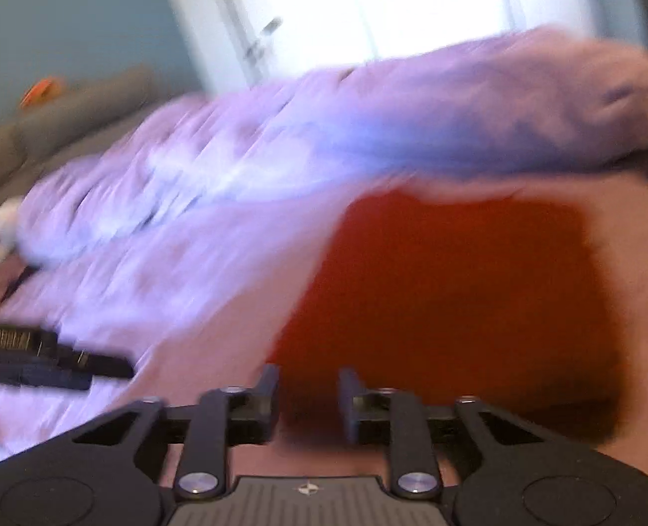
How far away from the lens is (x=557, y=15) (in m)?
1.30

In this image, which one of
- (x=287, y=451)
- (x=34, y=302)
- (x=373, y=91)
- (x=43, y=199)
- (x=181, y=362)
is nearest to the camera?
(x=287, y=451)

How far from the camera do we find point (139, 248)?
2.137 feet

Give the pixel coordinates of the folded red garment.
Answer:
[452,289]

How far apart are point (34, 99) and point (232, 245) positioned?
1.58 metres

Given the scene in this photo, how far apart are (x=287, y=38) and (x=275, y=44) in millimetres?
94

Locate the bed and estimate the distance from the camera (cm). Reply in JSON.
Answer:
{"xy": [202, 298], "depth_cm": 40.9}

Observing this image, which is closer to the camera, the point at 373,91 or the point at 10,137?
the point at 373,91

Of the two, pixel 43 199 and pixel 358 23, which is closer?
pixel 43 199

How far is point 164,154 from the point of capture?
774mm

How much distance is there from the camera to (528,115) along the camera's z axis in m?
0.38

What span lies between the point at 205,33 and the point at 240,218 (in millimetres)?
2230

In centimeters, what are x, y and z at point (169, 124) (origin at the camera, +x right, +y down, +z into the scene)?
(-49.9, -46.3, 109.0)

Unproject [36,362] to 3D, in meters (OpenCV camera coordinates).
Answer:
(-0.207, 0.068, 0.202)

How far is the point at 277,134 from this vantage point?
66.6 cm

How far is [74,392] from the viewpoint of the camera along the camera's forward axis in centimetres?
24.0

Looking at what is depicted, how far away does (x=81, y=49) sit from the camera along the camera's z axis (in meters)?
1.48

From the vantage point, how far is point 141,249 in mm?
647

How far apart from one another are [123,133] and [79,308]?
1.35m
